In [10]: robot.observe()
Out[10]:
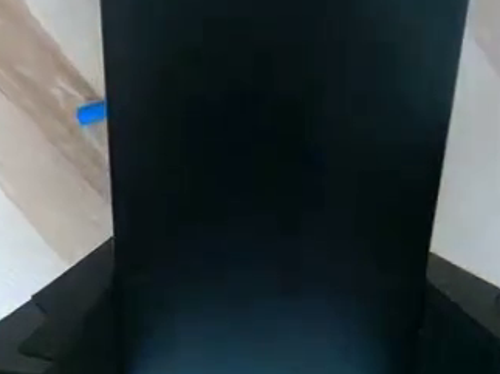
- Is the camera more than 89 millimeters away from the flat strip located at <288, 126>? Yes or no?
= no
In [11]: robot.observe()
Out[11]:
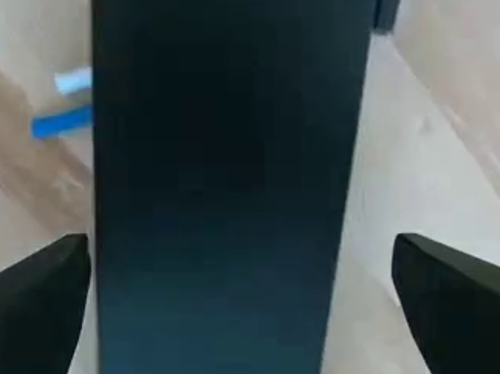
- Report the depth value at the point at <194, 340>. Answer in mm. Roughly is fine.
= 149
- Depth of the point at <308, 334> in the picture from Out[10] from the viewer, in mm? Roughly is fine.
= 81
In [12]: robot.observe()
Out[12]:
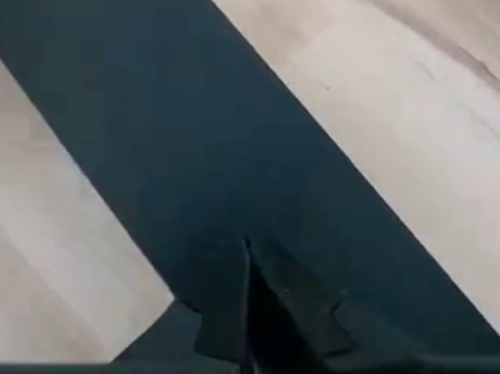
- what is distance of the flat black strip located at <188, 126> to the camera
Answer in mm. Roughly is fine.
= 109
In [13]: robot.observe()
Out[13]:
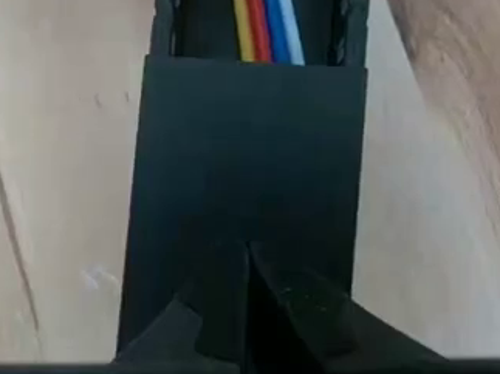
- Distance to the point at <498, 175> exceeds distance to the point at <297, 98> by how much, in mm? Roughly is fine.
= 47
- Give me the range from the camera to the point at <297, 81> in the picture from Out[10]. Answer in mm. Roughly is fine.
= 67
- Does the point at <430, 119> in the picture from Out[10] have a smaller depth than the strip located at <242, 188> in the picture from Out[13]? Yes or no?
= yes
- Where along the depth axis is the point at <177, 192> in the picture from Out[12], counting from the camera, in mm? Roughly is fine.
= 106
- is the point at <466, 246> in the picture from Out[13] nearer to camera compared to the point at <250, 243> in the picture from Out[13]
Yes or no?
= no
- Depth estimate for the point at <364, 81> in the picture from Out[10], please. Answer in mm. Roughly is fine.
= 67
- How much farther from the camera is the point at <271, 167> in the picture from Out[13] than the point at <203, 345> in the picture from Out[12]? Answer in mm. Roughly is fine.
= 41
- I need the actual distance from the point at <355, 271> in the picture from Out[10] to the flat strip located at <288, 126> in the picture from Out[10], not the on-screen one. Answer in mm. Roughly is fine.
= 24
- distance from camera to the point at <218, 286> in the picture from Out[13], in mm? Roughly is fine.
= 78
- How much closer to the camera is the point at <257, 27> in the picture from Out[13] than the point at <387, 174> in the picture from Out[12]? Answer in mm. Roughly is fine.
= 52
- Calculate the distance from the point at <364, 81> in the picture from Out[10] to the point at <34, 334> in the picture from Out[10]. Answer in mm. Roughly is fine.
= 53
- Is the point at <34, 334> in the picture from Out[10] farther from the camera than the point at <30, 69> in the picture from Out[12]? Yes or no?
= no
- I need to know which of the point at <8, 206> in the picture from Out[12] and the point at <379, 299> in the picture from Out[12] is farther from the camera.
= point at <8, 206> in the picture from Out[12]
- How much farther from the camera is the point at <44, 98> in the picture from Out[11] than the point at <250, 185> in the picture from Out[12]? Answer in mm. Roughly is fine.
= 24
